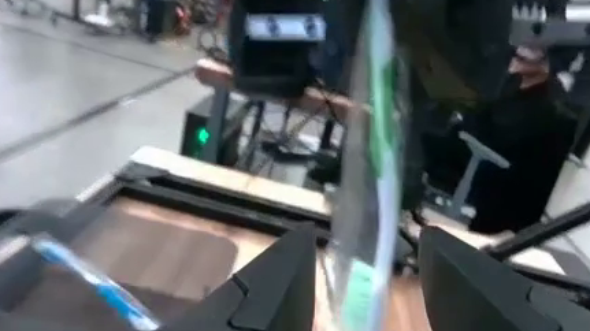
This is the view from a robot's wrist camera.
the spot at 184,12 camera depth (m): 5.6
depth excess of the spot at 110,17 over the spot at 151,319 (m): 5.2
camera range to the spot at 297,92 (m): 0.2
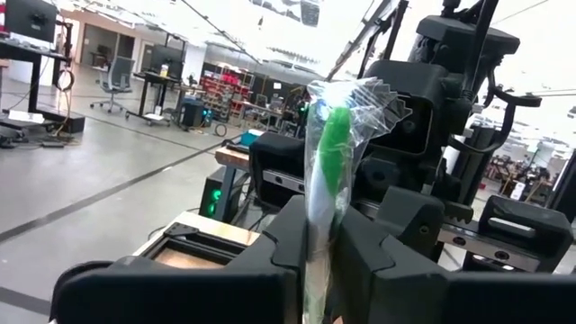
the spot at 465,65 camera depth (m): 0.2
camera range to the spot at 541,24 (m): 3.4
